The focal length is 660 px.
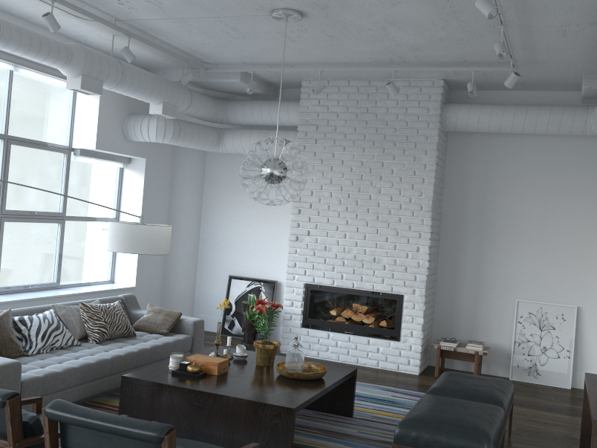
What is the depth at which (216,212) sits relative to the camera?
8760mm

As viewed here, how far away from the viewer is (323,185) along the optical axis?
298 inches

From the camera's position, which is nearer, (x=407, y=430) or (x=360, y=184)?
(x=407, y=430)

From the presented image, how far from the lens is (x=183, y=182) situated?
8.67 meters

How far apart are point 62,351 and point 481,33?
4210mm

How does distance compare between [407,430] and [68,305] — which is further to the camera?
[68,305]

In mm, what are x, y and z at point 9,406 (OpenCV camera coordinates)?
(-1314, 830, 3056)

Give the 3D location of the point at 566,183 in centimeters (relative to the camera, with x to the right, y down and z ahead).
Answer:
(295, -44, 713)

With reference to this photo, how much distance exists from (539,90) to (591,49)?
174 centimetres

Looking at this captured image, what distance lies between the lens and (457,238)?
298 inches

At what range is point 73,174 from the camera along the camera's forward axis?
28.1 m

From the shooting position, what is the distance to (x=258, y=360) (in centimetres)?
525

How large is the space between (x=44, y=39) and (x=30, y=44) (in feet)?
0.55

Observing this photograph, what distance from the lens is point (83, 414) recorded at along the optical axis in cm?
289

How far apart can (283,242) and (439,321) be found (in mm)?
2172

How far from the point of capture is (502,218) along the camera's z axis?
24.2ft

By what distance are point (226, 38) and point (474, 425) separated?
412 centimetres

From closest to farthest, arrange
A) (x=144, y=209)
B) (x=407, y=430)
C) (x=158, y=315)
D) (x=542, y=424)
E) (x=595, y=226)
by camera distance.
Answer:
(x=407, y=430) → (x=542, y=424) → (x=158, y=315) → (x=595, y=226) → (x=144, y=209)

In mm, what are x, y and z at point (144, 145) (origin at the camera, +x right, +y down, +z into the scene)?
(-1876, -960, 8074)

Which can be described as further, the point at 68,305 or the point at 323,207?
the point at 323,207

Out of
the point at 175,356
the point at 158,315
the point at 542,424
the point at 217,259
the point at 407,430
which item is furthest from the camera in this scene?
the point at 217,259

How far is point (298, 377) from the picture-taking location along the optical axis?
4.83 m

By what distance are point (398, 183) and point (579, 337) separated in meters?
2.57
